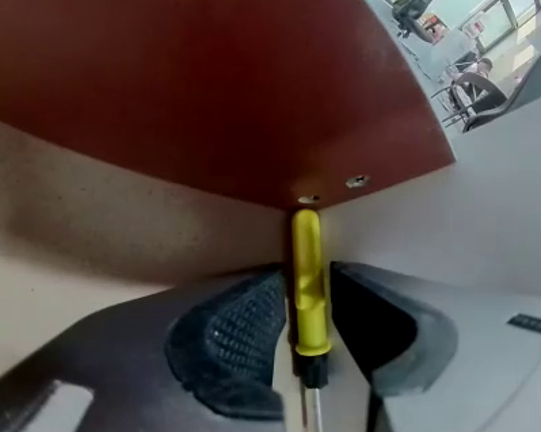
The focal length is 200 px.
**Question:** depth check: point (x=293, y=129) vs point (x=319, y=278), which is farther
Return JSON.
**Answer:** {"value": "point (x=319, y=278)"}

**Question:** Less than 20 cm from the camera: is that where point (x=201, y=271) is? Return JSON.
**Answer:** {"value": true}

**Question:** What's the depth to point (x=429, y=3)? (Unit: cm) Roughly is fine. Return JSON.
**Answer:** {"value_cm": 125}

